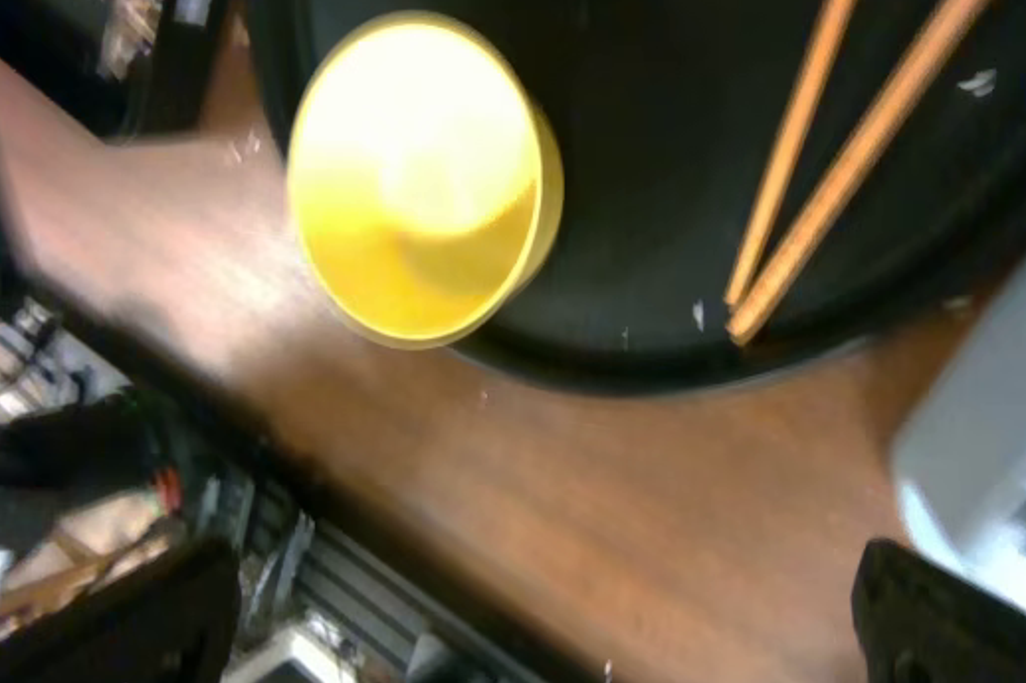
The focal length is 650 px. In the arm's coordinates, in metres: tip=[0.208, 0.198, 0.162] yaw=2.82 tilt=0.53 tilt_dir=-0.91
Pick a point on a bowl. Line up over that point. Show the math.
Bowl: pixel (422, 177)
Going straight down, the gripper lands at: (733, 374)
Offset right in the image ≈ -0.145 m
Offset up in the image ≈ 0.076 m
Image right, in the arm's axes = (cos(yaw), sin(yaw)) = (cos(2.82), sin(2.82)) = (-0.949, 0.316)
Image up, in the arm's axes = (-sin(yaw), cos(yaw)) = (-0.316, -0.949)
Move = offset right × image right + offset up × image up = -0.145 × (-0.949, 0.316) + 0.076 × (-0.316, -0.949) = (0.114, -0.118) m
New position = tip + move = (0.208, 0.198) + (0.114, -0.118) = (0.322, 0.080) m
Length of the move = √(0.114² + (-0.118)²) = 0.164 m
Lined up already (within 0.02 m)? 0.164 ≥ 0.02, so no
